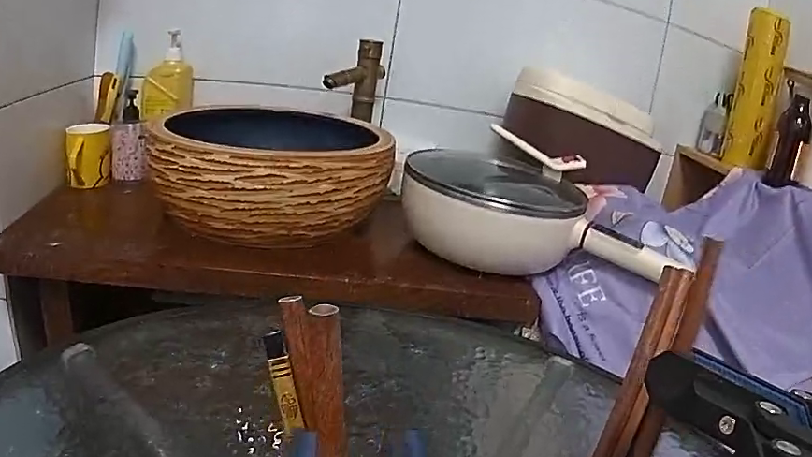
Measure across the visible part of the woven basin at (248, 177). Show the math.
Actual span ≈ 33.9 cm
Edges: (149, 171), (386, 185)
Span in pixels = √((386 - 149)² + (185 - 171)²) = 237 px
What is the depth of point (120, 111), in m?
1.00
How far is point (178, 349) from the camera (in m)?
0.55
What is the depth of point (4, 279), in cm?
76.8
